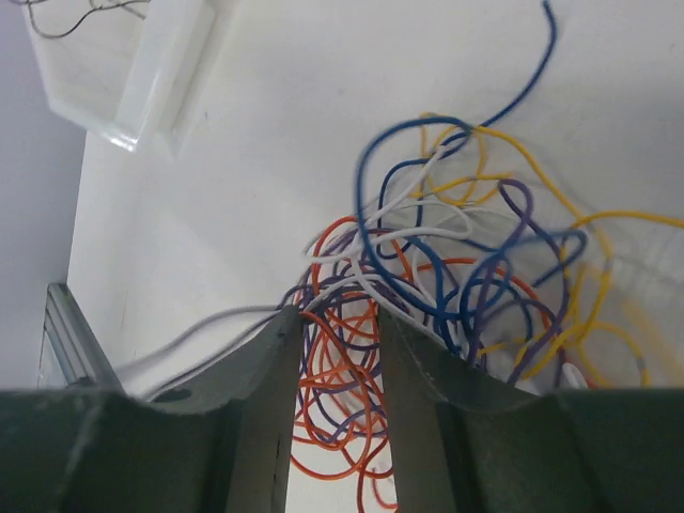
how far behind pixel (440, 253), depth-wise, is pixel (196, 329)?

13.9 cm.

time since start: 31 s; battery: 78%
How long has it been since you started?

It has been 31 seconds since I started.

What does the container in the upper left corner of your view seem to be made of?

It seems to be made of plastic.

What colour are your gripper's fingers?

They are black.

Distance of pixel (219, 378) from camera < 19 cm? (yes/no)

Yes.

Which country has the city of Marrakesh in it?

Morocco

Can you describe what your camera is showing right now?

My dark gripper fingers are over a tangled pile of colourful cords on a pale surface, with part of a container in the upper left corner.

